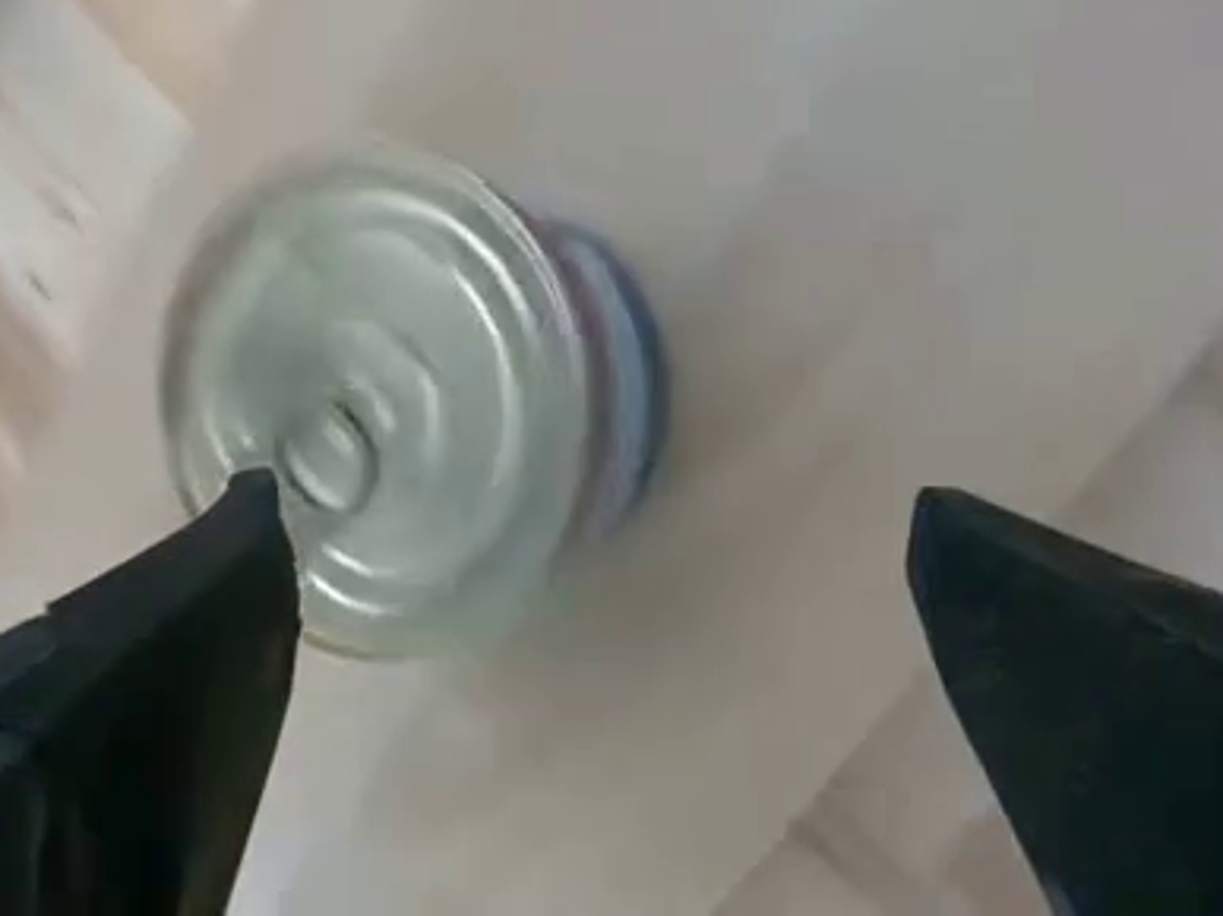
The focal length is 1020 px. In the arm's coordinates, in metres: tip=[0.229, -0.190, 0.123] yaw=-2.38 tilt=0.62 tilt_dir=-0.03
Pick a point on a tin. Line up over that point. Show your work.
Tin: at (396, 405)
Where the gripper would land: (771, 488)
Gap right in the image ≈ -0.045 m
Gap up in the image ≈ 0.014 m
Image right, in the arm's axes = (cos(yaw), sin(yaw)) = (cos(-2.38), sin(-2.38)) = (-0.724, -0.690)
Image up, in the arm's axes = (-sin(yaw), cos(yaw)) = (0.690, -0.724)
Move = gap right · image right + gap up · image up = -0.045 · (-0.724, -0.690) + 0.014 · (0.690, -0.724) = (0.042, 0.021) m
Goal = tip + move = (0.229, -0.190) + (0.042, 0.021) = (0.271, -0.169) m
Distance to move = √(0.042² + 0.021²) = 0.047 m
Lined up to begin with (within 0.02 m)? 0.047 ≥ 0.02, so no
